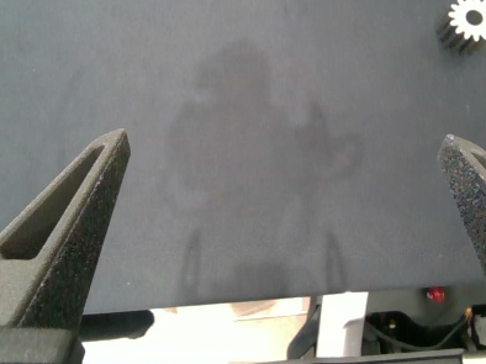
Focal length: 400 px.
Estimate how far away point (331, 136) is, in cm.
33.8
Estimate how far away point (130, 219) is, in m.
0.33
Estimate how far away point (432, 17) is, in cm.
35.8
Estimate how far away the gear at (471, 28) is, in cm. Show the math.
Physical span ~ 3.8 cm
Endpoints: (452, 8), (484, 41)
Apparent span = sqrt((484 - 452)**2 + (41 - 8)**2) = 46 px
Distance from the camera = focal length * physical span / apparent span = 400 * 3.8 / 46 = 33.0 cm
